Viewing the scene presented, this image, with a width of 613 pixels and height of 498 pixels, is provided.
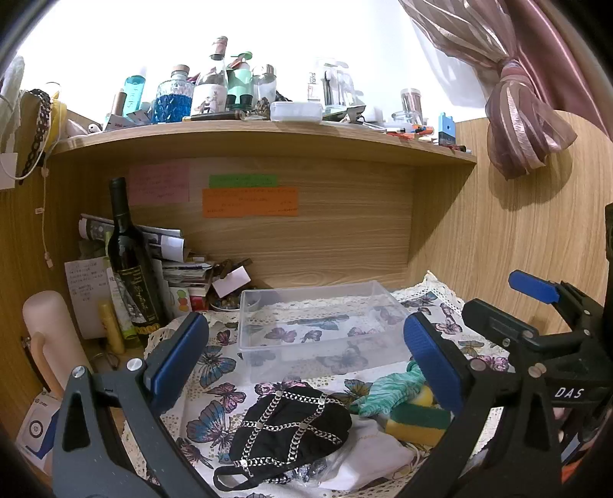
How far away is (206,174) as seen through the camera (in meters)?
0.438

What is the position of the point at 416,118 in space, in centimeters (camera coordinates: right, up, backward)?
(24.9, 29.1, -43.1)

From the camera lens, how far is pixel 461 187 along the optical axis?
413mm

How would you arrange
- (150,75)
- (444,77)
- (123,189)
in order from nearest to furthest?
1. (123,189)
2. (150,75)
3. (444,77)

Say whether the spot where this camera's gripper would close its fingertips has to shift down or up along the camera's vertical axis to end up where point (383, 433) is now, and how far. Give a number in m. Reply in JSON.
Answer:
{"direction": "down", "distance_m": 0.143}

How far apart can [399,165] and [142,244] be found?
22.97 inches

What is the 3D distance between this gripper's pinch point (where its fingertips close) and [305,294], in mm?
296

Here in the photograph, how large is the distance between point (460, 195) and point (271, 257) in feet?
1.448

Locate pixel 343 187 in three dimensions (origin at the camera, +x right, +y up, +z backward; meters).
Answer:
(0.085, 0.139, -0.524)

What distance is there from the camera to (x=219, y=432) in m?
0.190

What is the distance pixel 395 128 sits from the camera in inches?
12.72

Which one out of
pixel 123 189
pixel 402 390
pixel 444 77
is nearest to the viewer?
pixel 402 390

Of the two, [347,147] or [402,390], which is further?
[347,147]

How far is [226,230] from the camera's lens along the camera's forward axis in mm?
478

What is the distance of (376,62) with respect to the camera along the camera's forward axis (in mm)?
480

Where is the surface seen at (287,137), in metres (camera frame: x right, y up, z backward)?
(-0.025, 0.148, -0.292)

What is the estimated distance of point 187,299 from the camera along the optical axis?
36.9cm

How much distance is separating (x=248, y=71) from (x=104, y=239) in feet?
1.276

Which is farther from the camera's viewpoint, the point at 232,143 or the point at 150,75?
the point at 150,75

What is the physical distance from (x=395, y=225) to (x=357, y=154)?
0.805 feet

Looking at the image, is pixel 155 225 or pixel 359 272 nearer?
pixel 155 225

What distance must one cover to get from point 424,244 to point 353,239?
18.7cm

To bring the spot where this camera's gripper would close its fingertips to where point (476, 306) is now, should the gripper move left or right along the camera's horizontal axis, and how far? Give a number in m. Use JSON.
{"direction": "right", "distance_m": 0.100}

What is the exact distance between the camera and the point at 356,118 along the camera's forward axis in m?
0.283

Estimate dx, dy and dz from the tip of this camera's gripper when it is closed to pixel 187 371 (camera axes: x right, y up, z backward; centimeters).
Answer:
(-4.8, -1.5, 5.4)

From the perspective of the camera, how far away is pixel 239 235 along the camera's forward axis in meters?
0.489

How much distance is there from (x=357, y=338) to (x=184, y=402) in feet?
0.788
